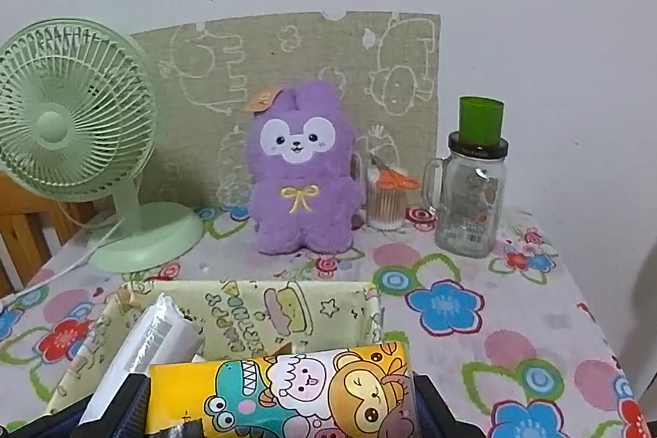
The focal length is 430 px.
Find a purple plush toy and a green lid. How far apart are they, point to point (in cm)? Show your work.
Purple plush toy: at (307, 196), depth ≈ 49.0 cm
Green lid: at (480, 114), depth ≈ 40.2 cm
Difference across the image ≈ 20.1 cm
Depth difference = 49.0 - 40.2 = 8.8 cm
Total distance = sqrt(difference across the image^2 + depth difference^2) = sqrt(20.1^2 + 8.8^2) = 21.9 cm
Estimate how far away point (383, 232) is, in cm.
55.1
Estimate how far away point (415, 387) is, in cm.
10.6
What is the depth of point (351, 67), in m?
0.52
